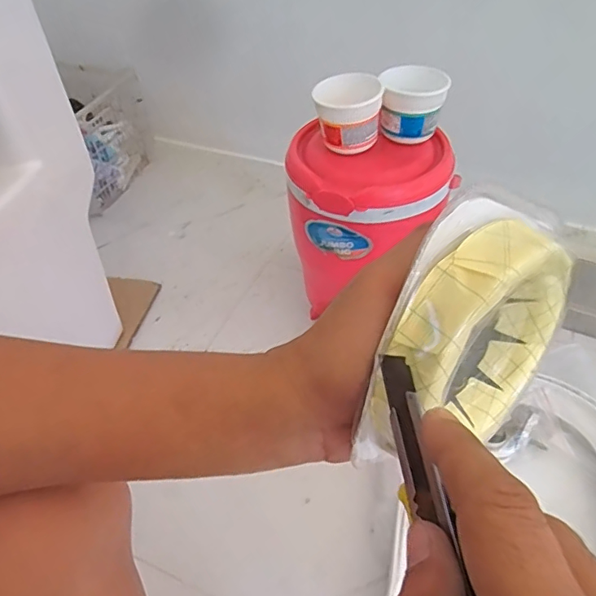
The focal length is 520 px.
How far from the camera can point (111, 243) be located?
1.165m

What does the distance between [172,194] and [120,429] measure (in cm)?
108.6

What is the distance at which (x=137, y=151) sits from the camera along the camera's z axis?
1.332 m

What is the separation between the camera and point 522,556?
120 mm

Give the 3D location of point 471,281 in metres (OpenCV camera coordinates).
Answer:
(0.068, -0.007, 0.203)

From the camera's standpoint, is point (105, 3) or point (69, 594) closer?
point (69, 594)

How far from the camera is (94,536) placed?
28.1 cm

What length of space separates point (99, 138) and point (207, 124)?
0.352 m

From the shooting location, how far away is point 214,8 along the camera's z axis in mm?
1174

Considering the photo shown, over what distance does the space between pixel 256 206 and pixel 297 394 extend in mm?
1031

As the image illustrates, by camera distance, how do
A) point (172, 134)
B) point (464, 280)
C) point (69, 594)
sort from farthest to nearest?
point (172, 134) → point (69, 594) → point (464, 280)

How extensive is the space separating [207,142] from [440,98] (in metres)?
0.955

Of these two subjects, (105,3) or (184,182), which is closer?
(105,3)

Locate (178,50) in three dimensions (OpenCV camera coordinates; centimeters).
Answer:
(-28.6, -59.2, 124.4)

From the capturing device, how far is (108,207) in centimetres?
125.3

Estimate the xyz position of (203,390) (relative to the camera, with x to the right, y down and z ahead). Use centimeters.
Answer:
(-4.3, 4.2, 23.5)

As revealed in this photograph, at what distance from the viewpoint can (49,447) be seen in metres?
0.237

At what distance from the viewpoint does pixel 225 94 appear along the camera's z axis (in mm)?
1392

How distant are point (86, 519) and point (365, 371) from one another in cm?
17.5

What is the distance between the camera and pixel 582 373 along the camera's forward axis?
801 mm

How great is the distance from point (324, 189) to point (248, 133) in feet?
3.003

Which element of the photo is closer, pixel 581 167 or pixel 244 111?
pixel 581 167

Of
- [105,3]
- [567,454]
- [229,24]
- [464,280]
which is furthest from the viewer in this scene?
[229,24]
